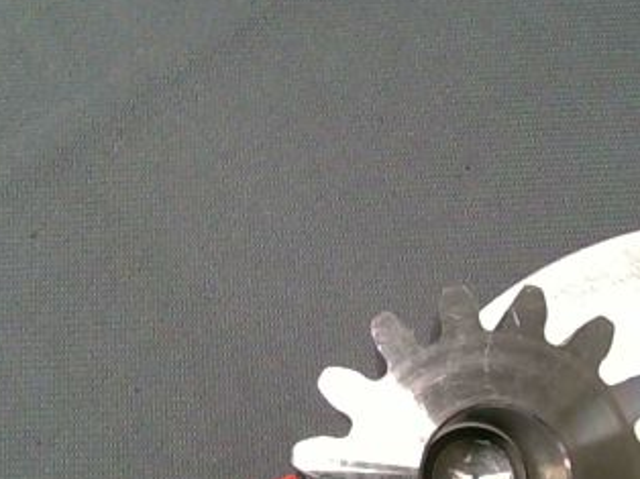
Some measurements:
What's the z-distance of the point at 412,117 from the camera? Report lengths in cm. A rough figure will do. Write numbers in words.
Fifteen centimetres
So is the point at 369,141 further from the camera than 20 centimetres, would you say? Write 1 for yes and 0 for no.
0
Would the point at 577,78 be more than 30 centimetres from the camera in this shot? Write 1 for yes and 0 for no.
0
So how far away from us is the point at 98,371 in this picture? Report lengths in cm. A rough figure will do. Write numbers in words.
Fourteen centimetres
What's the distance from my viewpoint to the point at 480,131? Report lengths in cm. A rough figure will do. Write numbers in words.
Fifteen centimetres
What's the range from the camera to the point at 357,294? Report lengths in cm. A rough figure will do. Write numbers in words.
Fourteen centimetres
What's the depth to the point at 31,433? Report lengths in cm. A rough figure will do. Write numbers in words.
Fourteen centimetres
